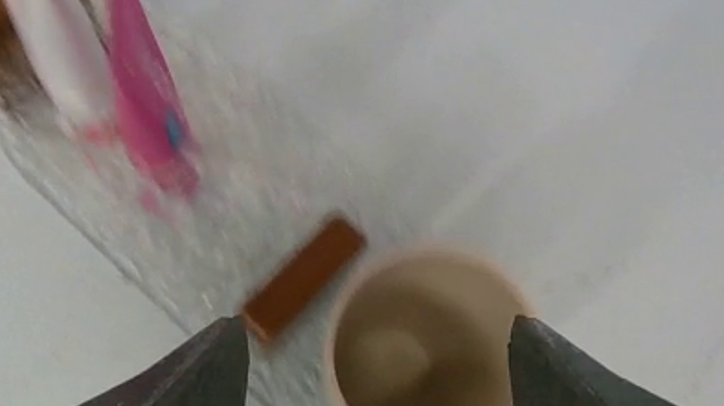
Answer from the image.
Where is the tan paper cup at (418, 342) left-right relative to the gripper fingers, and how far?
Probably 1.8 centimeters right.
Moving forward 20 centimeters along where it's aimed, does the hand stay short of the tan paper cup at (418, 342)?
no
